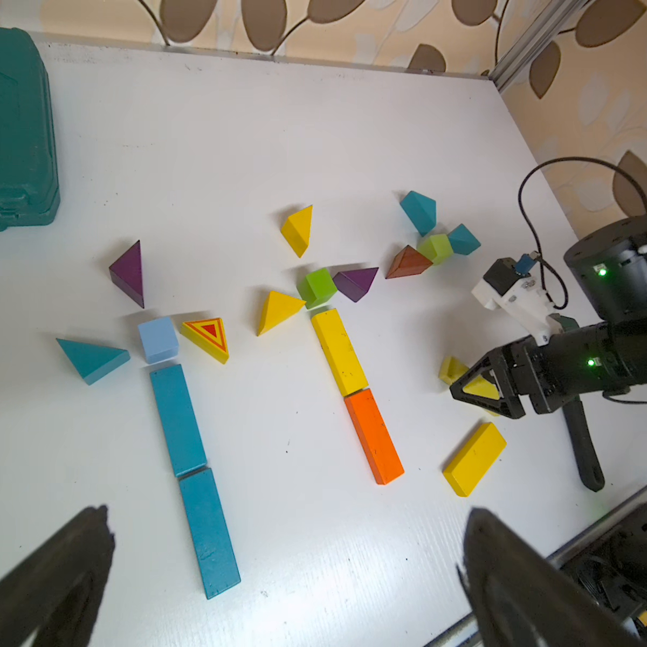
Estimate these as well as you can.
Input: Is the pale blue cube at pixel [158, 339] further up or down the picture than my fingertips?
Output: up
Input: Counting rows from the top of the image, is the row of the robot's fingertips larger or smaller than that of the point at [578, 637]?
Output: smaller
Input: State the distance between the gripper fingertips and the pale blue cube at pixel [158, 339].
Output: approx 10.3 in
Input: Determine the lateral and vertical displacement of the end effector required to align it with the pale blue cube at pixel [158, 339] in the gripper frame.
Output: left 4.6 in, down 2.8 in
